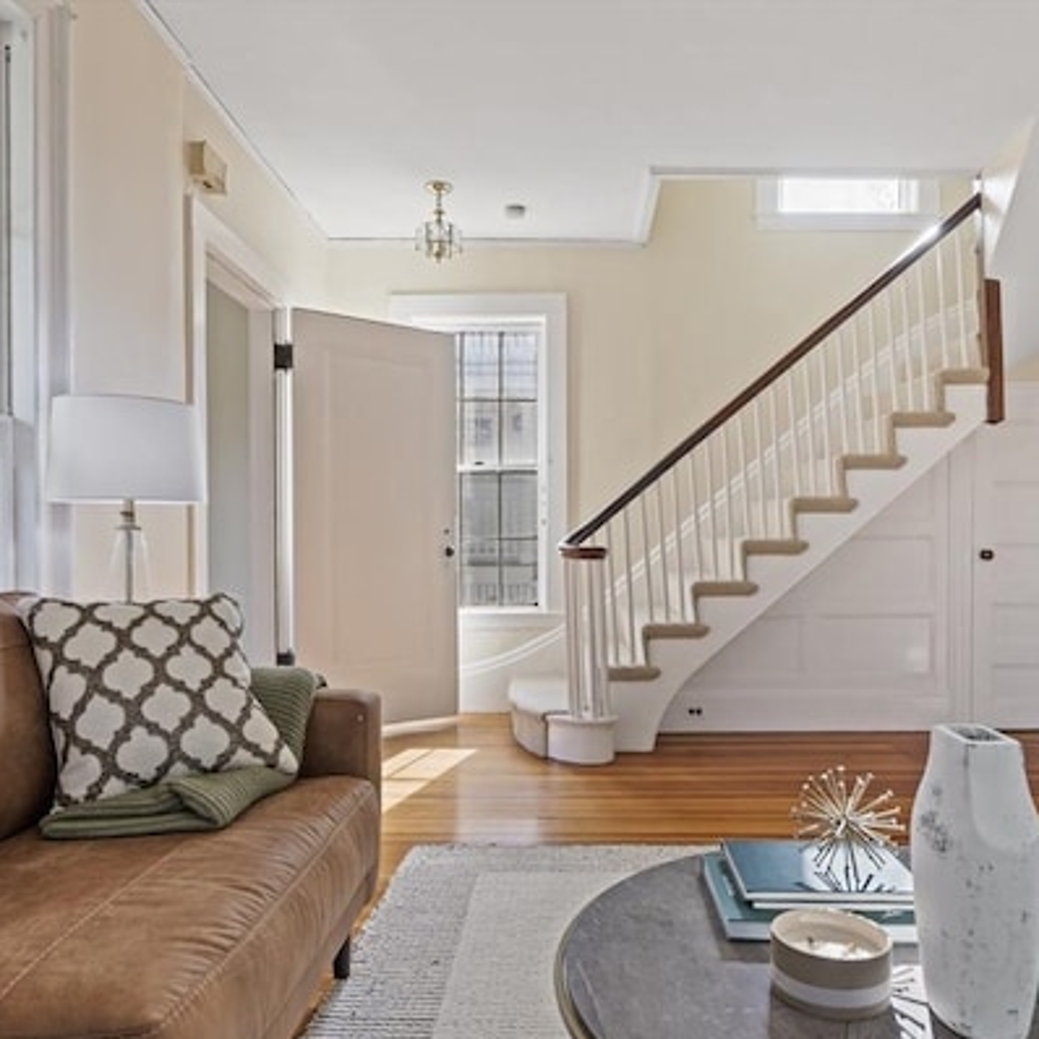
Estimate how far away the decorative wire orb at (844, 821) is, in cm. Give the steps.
Edge pixels: (845, 766), (846, 893)
True span ≈ 20.5 cm
Span in the image = √((846 - 845)² + (893 - 766)²) = 127 px
Focal length ≈ 850 px
Distance from the camera = focal length × true span / span in the image = 850 × 20.5 / 127 = 137.2 cm
